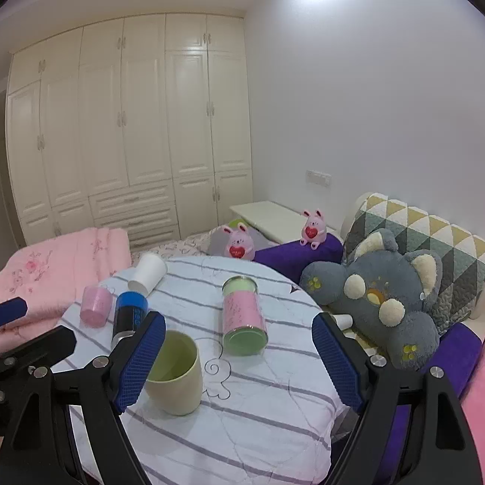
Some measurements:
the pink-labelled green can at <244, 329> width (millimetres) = 59
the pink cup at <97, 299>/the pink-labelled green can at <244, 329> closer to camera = pink-labelled green can
